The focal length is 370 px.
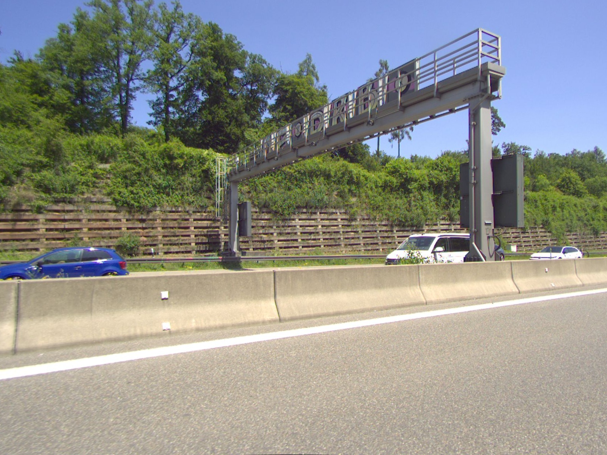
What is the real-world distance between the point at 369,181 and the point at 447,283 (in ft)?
105

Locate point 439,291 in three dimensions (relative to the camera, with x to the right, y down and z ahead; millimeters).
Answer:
(3005, 1365, 8318)

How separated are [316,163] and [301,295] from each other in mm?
30561

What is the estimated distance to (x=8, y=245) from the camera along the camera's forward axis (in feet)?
73.1

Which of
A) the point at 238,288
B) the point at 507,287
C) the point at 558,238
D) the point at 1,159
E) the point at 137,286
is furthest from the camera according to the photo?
the point at 558,238

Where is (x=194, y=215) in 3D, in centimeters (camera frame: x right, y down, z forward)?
(-861, -87, 2916)

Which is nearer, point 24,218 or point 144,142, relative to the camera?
point 24,218

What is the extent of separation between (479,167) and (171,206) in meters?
22.9

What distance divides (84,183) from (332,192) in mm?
21328

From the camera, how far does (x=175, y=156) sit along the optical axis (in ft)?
94.1

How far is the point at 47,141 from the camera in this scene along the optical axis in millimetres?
24465

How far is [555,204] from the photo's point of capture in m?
60.4

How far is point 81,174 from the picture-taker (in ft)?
83.0

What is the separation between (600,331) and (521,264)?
4718 mm

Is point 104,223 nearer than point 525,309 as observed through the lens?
No

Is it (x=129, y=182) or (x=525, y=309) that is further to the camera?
(x=129, y=182)

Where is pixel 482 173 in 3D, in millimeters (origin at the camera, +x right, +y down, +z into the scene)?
(5081, -1460, 10753)

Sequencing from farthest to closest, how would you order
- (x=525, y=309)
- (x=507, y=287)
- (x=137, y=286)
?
(x=507, y=287) > (x=525, y=309) > (x=137, y=286)

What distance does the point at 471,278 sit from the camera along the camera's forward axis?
911 centimetres

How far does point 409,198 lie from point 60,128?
109 feet

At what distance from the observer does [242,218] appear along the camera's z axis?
2705 centimetres

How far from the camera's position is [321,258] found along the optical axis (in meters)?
29.5

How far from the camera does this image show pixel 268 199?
32236mm
